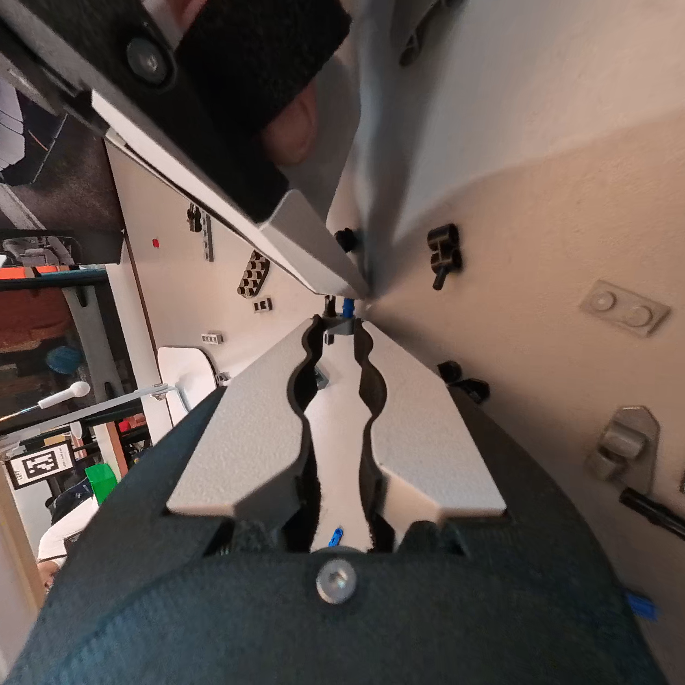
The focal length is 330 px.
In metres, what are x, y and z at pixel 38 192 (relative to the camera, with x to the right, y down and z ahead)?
(-0.317, -0.156, 0.348)

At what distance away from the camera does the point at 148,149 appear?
7.9 centimetres

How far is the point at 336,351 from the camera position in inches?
6.75

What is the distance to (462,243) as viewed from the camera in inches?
4.46

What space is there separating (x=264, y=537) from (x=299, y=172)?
97 mm

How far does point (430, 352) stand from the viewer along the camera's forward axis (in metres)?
0.131

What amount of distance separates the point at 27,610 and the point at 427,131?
38.8 cm

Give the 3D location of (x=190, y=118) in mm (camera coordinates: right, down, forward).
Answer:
(-30, -44, 65)

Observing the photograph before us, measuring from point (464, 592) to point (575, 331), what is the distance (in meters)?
0.080

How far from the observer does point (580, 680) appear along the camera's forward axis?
0.127 ft

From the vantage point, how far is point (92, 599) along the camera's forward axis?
0.161 ft

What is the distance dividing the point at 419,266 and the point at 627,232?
0.060 metres

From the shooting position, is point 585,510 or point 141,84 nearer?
point 141,84

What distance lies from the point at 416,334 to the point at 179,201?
23.9 cm

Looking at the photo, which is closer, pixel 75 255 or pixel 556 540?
pixel 556 540

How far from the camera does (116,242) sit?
16.28 inches

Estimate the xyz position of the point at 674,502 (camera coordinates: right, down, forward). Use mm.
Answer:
(89, 43, 86)

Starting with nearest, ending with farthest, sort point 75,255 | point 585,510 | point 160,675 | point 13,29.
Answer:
point 160,675 < point 13,29 < point 585,510 < point 75,255

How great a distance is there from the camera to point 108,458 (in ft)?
5.572

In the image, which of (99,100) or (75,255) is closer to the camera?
(99,100)

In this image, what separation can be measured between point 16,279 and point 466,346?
131.2 cm

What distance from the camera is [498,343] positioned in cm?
11.1

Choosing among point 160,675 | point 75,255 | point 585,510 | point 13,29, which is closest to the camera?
point 160,675
